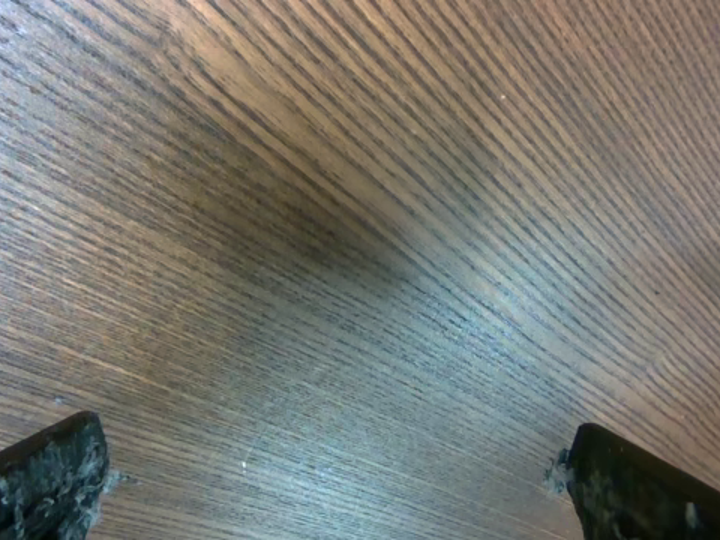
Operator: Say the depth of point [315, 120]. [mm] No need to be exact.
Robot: Around 95 mm
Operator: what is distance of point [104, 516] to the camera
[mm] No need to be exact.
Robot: Around 120 mm
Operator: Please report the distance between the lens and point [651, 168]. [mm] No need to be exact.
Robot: Around 126 mm
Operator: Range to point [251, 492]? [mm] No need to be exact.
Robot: Around 131 mm
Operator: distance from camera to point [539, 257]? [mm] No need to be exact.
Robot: Around 127 mm
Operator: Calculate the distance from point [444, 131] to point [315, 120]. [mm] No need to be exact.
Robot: Around 28 mm
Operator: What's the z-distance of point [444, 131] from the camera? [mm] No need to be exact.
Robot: Around 105 mm
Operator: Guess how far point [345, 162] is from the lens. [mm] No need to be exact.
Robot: Around 101 mm
